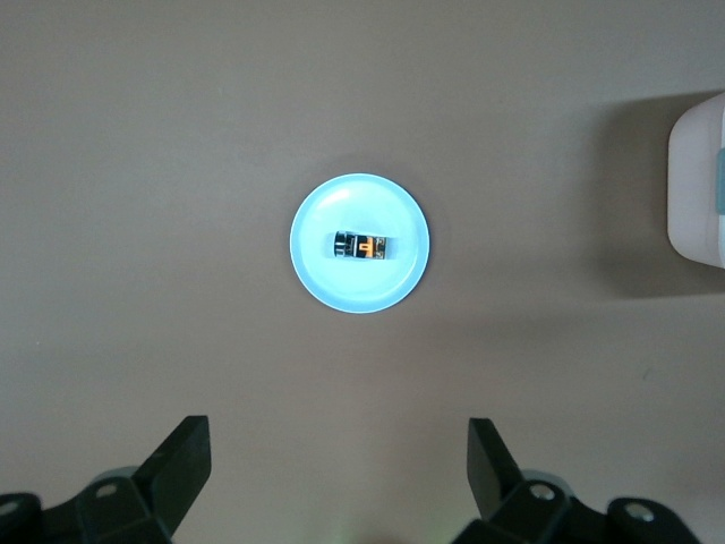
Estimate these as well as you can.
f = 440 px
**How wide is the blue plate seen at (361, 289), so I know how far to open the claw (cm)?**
18.9 cm

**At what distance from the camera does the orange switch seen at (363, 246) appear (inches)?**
22.2 in

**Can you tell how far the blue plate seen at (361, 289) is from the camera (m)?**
0.609 m

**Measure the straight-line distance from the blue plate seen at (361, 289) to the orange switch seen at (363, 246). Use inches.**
2.8 in

